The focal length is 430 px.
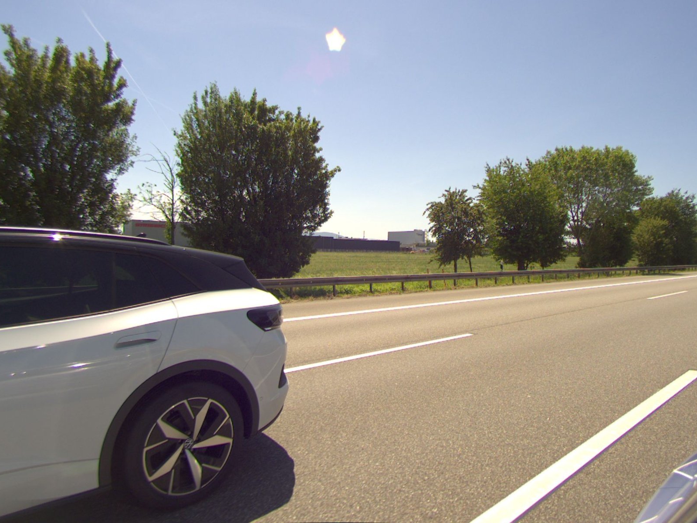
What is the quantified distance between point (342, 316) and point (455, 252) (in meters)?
23.7

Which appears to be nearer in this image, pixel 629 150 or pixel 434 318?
pixel 434 318

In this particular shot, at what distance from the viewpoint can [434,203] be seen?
3391cm

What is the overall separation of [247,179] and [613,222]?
151ft

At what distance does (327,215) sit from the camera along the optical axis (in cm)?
2258

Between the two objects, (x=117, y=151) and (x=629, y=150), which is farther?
(x=629, y=150)

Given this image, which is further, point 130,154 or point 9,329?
point 130,154

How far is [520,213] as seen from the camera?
36.3 meters

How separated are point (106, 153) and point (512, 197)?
31899 millimetres

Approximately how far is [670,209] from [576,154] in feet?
92.4

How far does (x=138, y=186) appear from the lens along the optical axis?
17.3 m

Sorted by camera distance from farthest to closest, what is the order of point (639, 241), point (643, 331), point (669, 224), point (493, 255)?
1. point (669, 224)
2. point (639, 241)
3. point (493, 255)
4. point (643, 331)

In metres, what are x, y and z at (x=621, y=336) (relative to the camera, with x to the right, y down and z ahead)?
(5.09, 1.34, 8.18)

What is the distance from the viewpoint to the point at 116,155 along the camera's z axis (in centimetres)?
1545

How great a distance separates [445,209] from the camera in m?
32.6

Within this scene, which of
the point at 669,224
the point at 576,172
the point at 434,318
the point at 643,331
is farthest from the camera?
the point at 669,224

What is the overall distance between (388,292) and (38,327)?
1580cm

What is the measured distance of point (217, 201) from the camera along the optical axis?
18483 millimetres

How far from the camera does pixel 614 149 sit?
47167 mm

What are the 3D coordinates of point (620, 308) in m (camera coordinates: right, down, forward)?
(7.81, 1.30, 12.58)

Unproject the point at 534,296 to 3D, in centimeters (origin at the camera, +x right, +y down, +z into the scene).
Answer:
(682, 125, 1604)

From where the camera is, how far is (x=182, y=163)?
67.1ft

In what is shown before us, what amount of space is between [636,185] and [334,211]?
40213 millimetres
